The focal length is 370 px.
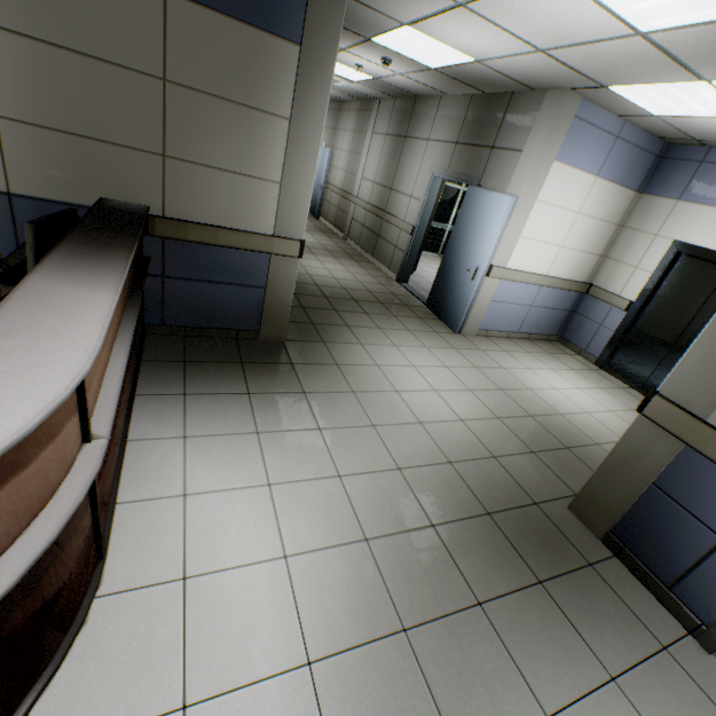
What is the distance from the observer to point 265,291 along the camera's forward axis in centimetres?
377

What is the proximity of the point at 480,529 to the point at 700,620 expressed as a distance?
1.31m

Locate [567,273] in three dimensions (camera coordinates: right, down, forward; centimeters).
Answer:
(344, -139, 603)

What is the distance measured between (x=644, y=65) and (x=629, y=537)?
393 cm

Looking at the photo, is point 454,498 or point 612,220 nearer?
point 454,498

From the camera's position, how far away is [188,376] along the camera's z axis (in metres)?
3.16

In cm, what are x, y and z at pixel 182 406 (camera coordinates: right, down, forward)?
(-135, 37, 282)

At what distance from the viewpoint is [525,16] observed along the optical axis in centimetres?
298

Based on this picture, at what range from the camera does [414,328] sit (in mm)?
5554

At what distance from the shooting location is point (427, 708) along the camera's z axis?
5.23 ft

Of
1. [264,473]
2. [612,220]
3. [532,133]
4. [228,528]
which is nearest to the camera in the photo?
[228,528]

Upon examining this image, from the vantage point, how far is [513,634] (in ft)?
6.46

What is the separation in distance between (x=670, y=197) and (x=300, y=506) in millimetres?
6622

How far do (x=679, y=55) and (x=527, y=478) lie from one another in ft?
11.8

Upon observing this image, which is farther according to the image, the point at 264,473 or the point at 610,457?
the point at 610,457

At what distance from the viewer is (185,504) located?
2.12m

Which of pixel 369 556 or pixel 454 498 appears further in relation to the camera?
pixel 454 498

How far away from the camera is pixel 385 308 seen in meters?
5.99

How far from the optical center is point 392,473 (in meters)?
2.77

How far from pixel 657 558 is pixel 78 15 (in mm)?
5162

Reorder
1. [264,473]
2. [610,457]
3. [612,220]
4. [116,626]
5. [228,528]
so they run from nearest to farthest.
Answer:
[116,626] → [228,528] → [264,473] → [610,457] → [612,220]

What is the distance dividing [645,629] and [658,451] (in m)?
1.05

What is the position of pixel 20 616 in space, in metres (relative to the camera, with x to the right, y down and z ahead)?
(-1.06, 0.81, 1.15)
